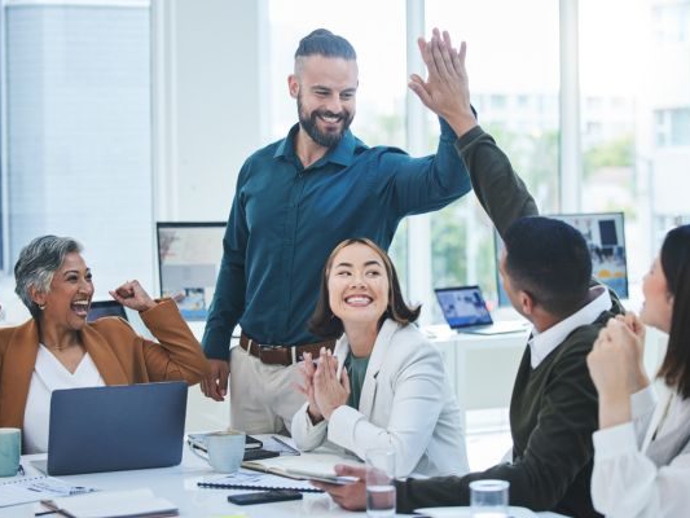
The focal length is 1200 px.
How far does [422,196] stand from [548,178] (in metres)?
3.95

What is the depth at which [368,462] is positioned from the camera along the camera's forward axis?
2.36 metres

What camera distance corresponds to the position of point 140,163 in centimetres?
639

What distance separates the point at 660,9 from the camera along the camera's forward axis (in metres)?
7.58

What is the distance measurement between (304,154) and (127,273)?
9.40 feet

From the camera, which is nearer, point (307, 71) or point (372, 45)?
point (307, 71)

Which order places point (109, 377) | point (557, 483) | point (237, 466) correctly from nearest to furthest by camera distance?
point (557, 483) → point (237, 466) → point (109, 377)

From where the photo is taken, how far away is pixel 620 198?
755cm

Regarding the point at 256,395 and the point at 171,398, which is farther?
the point at 256,395

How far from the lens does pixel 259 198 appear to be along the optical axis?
12.3 ft

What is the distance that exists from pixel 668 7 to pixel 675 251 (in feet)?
19.1

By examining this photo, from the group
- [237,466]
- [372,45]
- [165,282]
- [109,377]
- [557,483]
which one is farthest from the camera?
[372,45]

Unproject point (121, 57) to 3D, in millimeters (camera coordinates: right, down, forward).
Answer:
(-1185, -1066, 6353)

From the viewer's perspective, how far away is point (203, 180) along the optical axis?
625cm

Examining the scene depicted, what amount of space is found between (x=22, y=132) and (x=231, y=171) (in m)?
1.11

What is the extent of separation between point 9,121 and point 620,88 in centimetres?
372

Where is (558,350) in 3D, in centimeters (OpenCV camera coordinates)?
(45, 19, 252)

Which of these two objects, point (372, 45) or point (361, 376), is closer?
point (361, 376)

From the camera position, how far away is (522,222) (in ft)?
8.33

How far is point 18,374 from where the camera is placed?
3.28 meters

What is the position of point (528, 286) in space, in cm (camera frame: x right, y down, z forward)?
(39, 6, 252)

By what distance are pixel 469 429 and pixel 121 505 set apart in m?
4.86

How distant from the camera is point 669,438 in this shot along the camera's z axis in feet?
7.14
